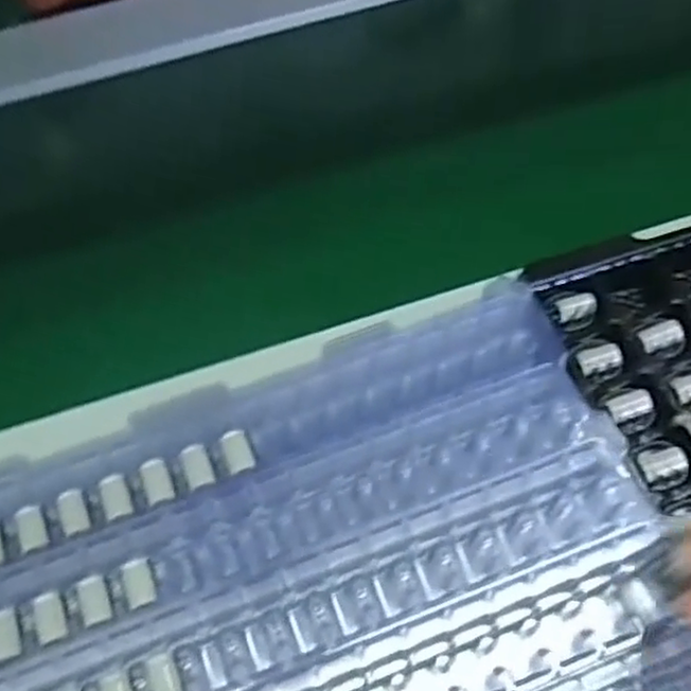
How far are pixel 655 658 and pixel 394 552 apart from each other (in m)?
0.11

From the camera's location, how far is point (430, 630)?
1.008 ft

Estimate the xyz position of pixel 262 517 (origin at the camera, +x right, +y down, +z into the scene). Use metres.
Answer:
(-0.038, 0.079, 0.333)

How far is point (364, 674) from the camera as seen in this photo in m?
0.30

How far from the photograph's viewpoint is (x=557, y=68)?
4.064 ft

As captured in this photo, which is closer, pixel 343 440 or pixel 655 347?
pixel 343 440

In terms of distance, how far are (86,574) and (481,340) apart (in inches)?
8.58

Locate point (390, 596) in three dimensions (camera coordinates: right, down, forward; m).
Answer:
(0.020, 0.109, 0.315)

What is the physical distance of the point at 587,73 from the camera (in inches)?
49.05

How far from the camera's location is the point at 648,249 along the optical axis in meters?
0.43

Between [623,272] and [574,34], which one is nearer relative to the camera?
[623,272]

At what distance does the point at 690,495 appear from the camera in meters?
0.36

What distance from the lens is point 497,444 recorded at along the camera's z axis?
0.35 meters

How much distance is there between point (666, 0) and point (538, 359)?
1036 millimetres

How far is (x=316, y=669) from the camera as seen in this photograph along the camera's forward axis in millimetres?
300

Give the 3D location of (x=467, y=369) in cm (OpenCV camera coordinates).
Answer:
(6.1, 1.3, 36.9)

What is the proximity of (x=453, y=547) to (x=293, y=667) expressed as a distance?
0.09 meters

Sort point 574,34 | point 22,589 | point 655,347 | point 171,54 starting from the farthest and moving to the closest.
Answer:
1. point 574,34
2. point 171,54
3. point 655,347
4. point 22,589

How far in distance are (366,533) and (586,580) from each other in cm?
9.7

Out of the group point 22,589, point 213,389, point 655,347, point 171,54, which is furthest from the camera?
point 171,54

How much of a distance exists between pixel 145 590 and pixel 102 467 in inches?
2.60

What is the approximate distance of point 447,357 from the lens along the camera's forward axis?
37.2cm

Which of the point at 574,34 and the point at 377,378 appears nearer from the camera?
the point at 377,378
